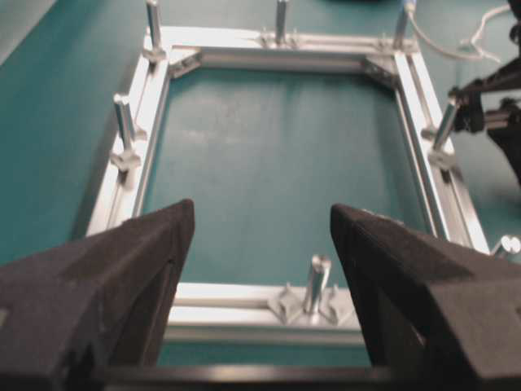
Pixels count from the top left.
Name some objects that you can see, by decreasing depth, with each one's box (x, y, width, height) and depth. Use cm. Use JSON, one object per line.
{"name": "silver metal peg", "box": [275, 0, 14, 45], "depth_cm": 55.2}
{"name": "silver metal peg", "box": [393, 7, 16, 43], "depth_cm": 55.0}
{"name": "silver metal peg", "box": [143, 0, 22, 62], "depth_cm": 54.5}
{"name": "silver metal peg", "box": [432, 99, 28, 53], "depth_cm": 44.5}
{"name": "silver metal peg", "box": [111, 94, 30, 78], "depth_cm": 43.7}
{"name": "silver metal frame", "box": [87, 0, 402, 345], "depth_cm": 35.2}
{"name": "silver metal peg", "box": [492, 235, 29, 24], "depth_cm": 32.8}
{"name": "silver metal peg", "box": [304, 255, 27, 59], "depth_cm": 31.3}

